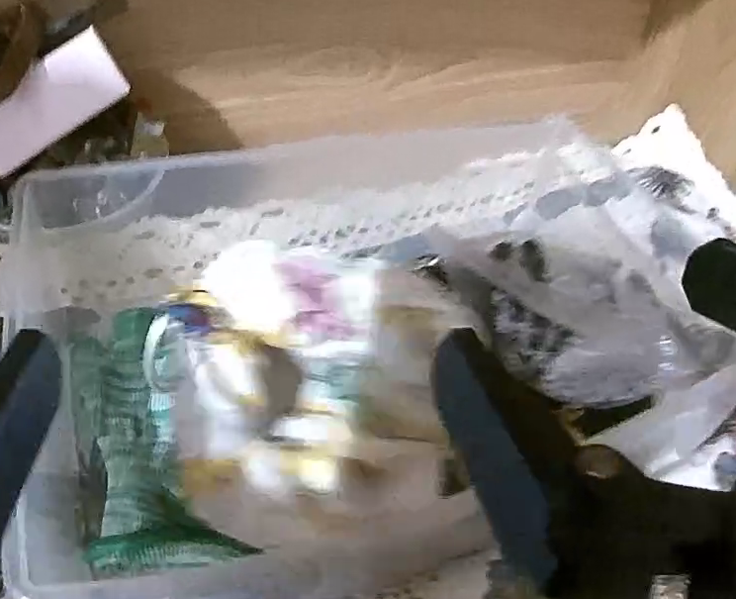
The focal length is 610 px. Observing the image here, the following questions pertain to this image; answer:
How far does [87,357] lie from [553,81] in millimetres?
405

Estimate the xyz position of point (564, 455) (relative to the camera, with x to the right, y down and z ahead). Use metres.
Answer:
(0.030, 0.025, 0.088)

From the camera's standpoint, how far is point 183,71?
31.8 cm

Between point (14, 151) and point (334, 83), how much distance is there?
8.33 inches

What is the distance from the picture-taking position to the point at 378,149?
0.860 feet

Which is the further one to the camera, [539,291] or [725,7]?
[725,7]

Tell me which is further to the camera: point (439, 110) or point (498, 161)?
point (439, 110)

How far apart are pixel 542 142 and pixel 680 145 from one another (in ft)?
0.642

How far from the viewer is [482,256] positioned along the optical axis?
0.634 feet

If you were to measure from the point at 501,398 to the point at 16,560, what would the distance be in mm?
107

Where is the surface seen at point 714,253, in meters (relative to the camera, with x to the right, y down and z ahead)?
(0.082, -0.006, 0.126)

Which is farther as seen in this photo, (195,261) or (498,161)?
(498,161)

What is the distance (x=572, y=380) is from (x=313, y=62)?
0.258 meters

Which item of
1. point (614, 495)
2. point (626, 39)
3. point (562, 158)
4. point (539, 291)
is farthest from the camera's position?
point (626, 39)

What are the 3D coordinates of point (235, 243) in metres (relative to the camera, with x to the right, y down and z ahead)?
(-0.063, -0.027, 0.284)

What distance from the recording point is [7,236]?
9.12 inches

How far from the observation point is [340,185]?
28.7 cm

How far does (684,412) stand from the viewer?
177mm

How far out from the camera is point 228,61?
32.7cm

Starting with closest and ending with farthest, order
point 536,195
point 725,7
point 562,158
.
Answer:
point 562,158 → point 536,195 → point 725,7

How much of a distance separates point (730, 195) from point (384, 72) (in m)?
0.284

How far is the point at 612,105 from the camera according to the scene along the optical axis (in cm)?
51.0

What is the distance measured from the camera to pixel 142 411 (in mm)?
196
